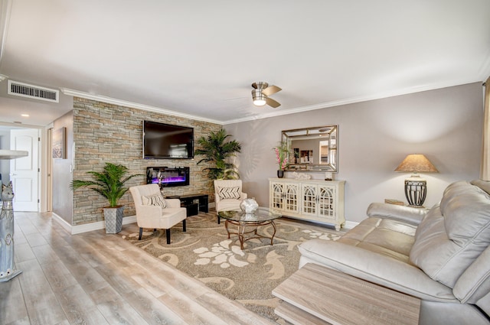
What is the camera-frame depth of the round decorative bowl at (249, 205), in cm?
350.4
